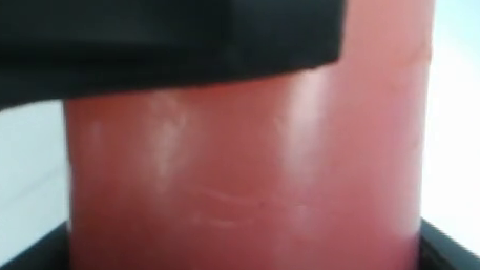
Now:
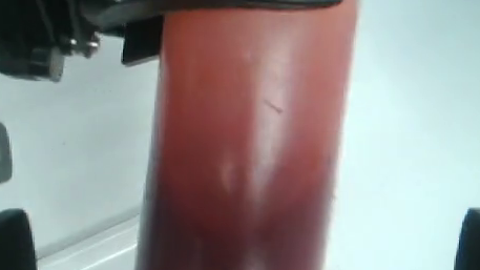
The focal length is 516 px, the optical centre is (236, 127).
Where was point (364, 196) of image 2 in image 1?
[476, 202]
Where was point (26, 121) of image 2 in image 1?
hidden
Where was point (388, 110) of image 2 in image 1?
out of view
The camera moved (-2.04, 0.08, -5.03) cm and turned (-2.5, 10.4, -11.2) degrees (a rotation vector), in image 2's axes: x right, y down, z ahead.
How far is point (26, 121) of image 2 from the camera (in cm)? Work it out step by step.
In image 1: hidden, so can't triangulate
Depth by eye ≈ 39.3 cm
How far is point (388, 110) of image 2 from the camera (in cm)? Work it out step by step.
In image 1: out of view, so can't triangulate
Depth by eye ≈ 42.6 cm
